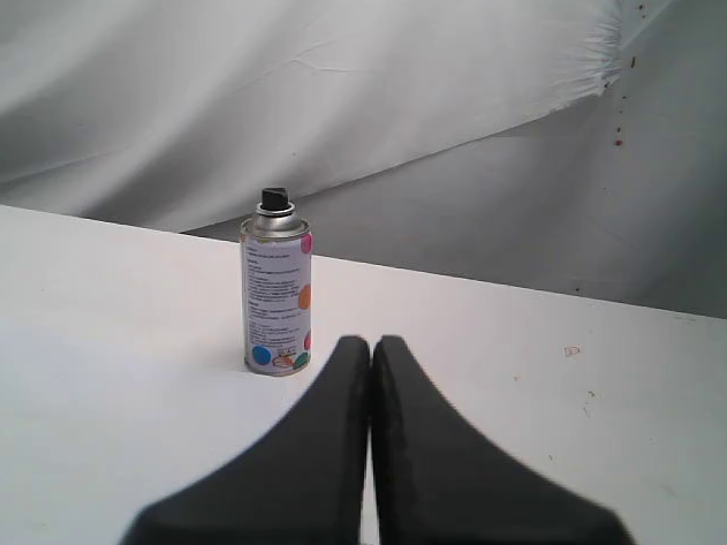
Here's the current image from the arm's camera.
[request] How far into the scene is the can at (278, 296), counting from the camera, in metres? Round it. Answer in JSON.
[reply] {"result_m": 0.47}
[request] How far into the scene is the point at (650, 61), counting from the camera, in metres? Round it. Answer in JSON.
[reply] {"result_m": 0.82}
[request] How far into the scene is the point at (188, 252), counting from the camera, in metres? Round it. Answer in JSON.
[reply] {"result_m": 0.75}
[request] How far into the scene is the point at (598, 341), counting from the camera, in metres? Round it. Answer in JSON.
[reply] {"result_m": 0.58}
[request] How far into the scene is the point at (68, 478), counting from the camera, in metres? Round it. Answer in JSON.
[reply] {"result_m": 0.38}
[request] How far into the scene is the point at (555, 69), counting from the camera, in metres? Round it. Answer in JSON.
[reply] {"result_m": 0.84}
